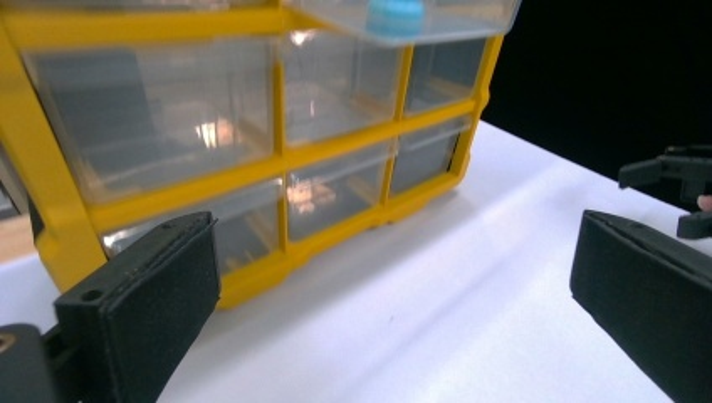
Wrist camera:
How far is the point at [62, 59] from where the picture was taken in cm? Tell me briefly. I'd say 15.4 cm.
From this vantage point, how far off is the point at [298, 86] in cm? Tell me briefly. It's roughly 24.1 cm from the lens.
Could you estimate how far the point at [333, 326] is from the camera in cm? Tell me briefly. Around 29.1 cm.
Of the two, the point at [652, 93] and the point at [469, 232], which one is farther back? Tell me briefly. It's the point at [652, 93].
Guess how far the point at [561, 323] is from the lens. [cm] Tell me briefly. It's 31.6 cm away.
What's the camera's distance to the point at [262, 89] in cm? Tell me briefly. The point at [262, 89] sits about 22.4 cm away.
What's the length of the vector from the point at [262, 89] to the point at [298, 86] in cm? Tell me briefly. That's roughly 2.7 cm.
